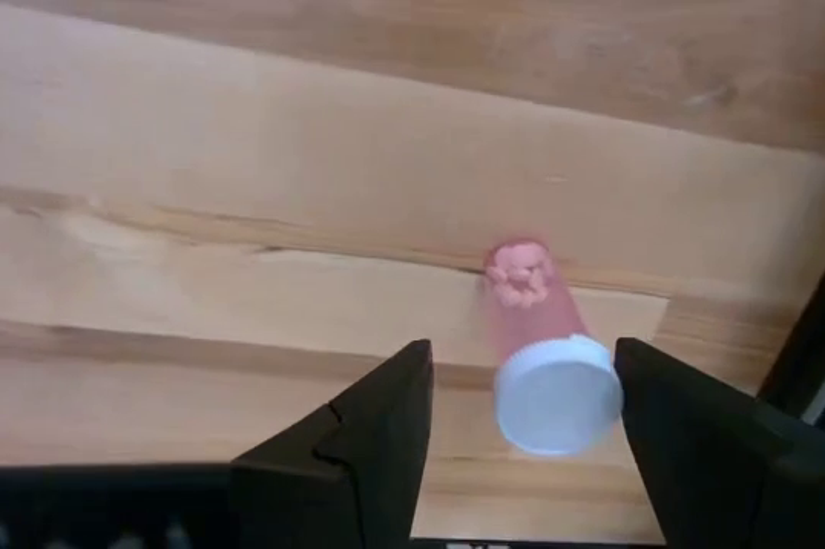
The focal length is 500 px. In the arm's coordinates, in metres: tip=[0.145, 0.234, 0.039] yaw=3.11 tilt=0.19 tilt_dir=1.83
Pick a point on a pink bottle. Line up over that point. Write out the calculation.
Pink bottle: pixel (540, 358)
Going straight down, the gripper lands at: (533, 357)
Error right in the image ≈ 0.000 m
Error up in the image ≈ 0.007 m
Image right, in the arm's axes = (cos(yaw), sin(yaw)) = (cos(3.11), sin(3.11)) = (-1.000, 0.032)
Image up, in the arm's axes = (-sin(yaw), cos(yaw)) = (-0.032, -1.000)
Move = error right * image right + error up * image up = 0.000 * (-1.000, 0.032) + 0.007 * (-0.032, -1.000) = (0.000, -0.007) m
New position = tip + move = (0.145, 0.234) + (0.000, -0.007) = (0.145, 0.227) m
Length of the move = sqrt(0.000^2 + (-0.007)^2) = 0.007 m
Lined up already (within 0.02 m)? 0.007 < 0.02, so yes
